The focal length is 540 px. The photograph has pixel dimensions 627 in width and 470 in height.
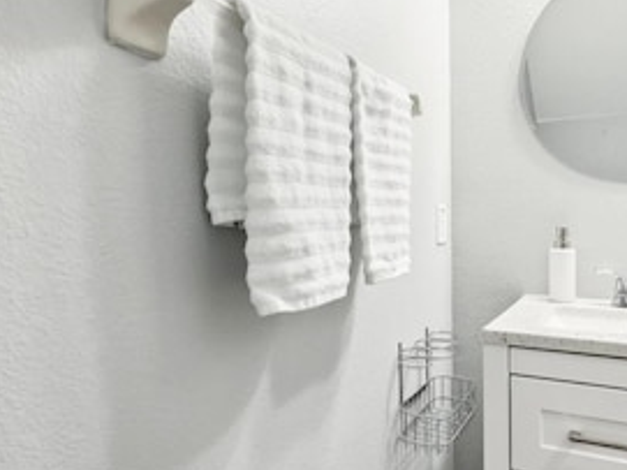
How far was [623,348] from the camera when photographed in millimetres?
899

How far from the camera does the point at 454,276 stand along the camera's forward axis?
1561 mm

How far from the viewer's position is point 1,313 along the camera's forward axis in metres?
0.52

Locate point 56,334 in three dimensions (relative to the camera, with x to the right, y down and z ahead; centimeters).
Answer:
(-23, 9, 56)

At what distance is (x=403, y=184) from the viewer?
1034 millimetres

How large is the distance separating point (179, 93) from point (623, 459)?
0.96m

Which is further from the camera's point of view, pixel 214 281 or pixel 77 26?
pixel 214 281

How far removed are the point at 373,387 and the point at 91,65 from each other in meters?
0.80

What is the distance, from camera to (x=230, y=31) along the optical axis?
682 millimetres

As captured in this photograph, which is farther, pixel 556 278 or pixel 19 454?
pixel 556 278

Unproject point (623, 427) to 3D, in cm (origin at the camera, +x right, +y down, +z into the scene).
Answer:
(57, 35, 91)

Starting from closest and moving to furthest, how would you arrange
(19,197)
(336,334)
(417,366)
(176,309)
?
(19,197) → (176,309) → (336,334) → (417,366)

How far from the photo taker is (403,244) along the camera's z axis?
102 cm

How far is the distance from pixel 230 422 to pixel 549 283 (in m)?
0.98

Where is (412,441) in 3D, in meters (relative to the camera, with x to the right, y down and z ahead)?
(0.25, 0.50, 1.28)

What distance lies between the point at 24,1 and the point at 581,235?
4.30 feet

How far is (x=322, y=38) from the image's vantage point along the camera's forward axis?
37.8 inches

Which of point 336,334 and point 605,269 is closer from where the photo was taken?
point 336,334

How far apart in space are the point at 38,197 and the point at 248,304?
33cm

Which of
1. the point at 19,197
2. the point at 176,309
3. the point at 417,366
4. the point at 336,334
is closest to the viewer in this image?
the point at 19,197

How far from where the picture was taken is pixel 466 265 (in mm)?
1541

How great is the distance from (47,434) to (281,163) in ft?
1.23

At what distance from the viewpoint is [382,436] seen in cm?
114
